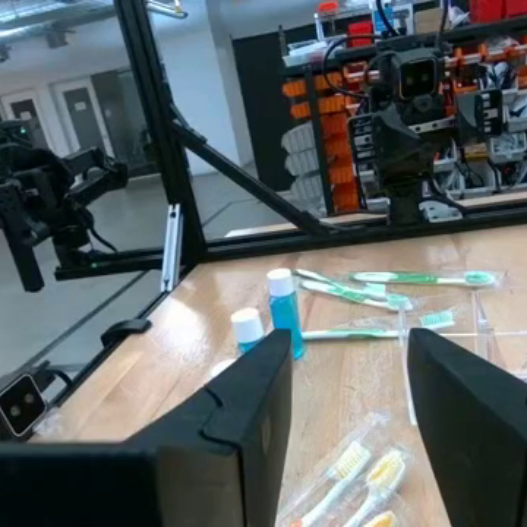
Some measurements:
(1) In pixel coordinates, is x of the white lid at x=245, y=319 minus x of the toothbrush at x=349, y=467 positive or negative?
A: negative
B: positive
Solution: A
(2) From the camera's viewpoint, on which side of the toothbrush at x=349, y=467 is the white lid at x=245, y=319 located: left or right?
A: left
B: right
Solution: A
